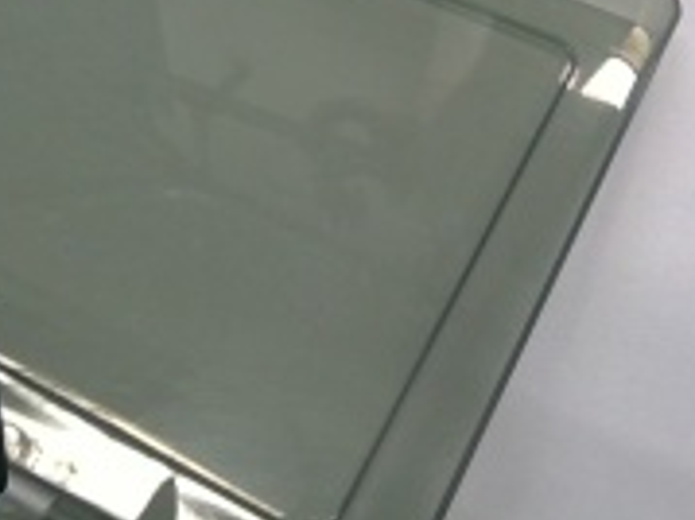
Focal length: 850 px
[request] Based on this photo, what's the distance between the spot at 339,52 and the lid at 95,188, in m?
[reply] around 0.057 m
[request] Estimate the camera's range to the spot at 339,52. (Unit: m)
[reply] around 0.176 m
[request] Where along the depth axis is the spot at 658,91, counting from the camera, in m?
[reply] around 0.169 m
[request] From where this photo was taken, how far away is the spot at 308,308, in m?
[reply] around 0.160 m
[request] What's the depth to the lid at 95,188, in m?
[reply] around 0.170 m
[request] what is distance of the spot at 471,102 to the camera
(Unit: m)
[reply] around 0.170 m
